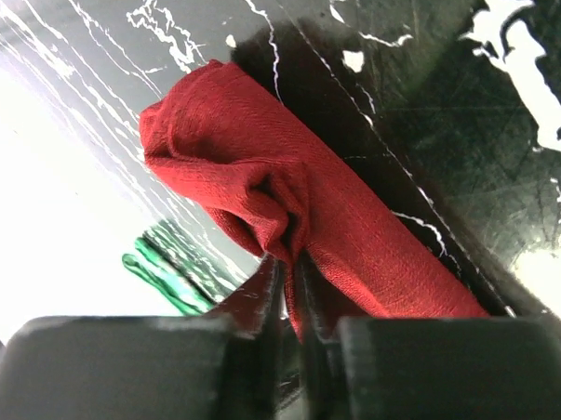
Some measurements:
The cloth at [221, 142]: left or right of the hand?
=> Should be left.
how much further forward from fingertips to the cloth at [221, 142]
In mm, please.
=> Looks like 13 mm.
